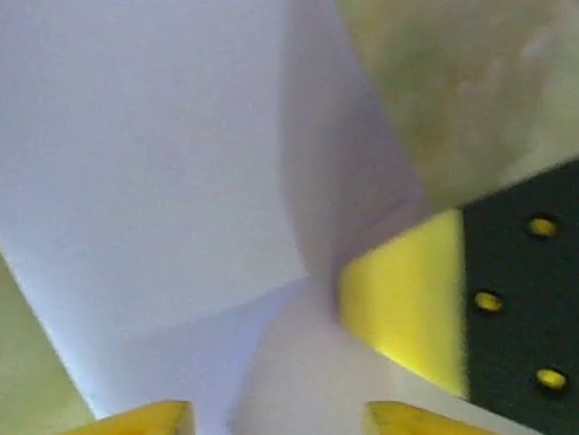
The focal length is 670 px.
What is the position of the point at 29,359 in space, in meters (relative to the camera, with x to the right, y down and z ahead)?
(-0.049, 0.027, 0.126)

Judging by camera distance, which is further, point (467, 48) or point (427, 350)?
point (467, 48)

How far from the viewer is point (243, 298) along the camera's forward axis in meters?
0.149

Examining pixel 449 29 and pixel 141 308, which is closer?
pixel 141 308

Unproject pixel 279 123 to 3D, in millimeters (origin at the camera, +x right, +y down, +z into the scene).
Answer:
(-2, -22, 157)

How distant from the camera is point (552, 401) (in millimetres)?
121

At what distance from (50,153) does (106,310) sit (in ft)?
0.108

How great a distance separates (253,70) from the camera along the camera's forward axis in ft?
0.508

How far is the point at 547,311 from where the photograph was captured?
122mm

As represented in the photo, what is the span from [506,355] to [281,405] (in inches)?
2.07

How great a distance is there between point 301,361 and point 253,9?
0.273ft

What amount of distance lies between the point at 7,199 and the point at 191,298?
0.042m

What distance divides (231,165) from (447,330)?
0.191 ft

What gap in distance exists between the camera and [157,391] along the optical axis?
0.138 metres

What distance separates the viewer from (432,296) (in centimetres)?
13.1

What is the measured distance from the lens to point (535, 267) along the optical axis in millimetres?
123

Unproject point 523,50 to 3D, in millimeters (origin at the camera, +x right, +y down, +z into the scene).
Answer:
(72, -51, 203)

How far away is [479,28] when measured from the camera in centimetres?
19.4

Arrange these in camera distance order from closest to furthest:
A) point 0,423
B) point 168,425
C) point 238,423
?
point 168,425
point 0,423
point 238,423

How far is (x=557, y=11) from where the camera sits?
0.698 ft

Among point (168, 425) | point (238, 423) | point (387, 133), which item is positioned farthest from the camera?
point (387, 133)

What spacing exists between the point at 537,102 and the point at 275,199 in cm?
9.8

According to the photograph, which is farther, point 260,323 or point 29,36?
point 260,323
